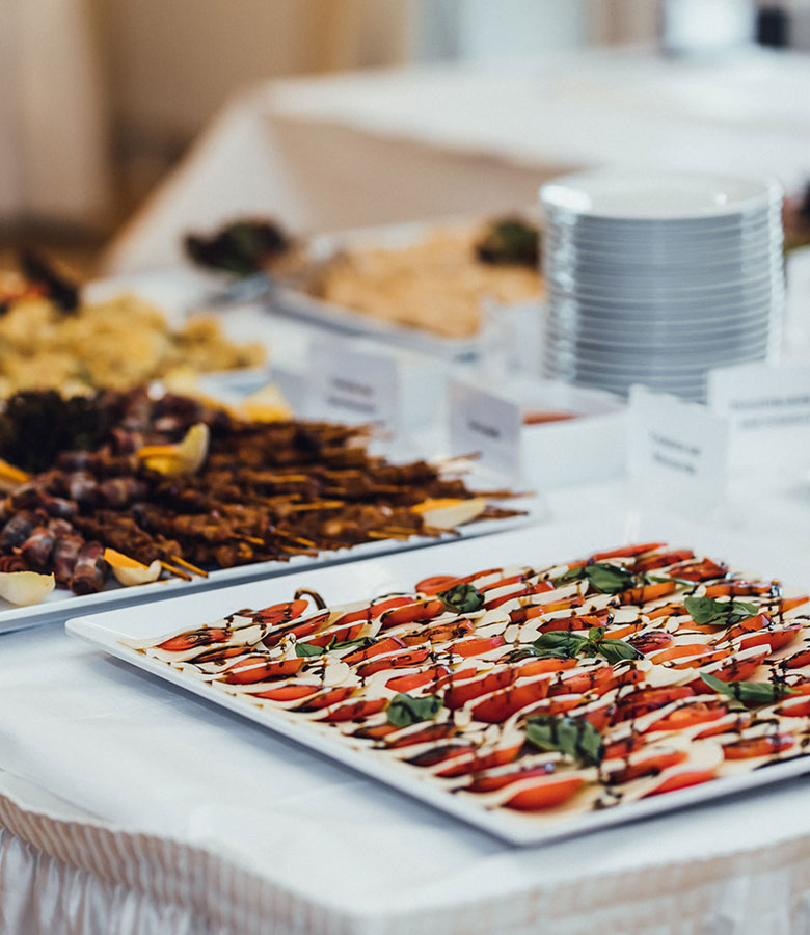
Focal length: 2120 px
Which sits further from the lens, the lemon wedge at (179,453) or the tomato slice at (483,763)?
The lemon wedge.
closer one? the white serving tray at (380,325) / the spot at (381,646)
The spot at (381,646).
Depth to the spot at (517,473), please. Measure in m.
~1.756 m.
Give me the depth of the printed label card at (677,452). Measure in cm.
~169.4 cm.
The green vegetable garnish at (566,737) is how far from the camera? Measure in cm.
~120.4 cm.
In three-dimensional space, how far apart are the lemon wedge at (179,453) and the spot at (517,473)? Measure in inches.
~11.1 in.
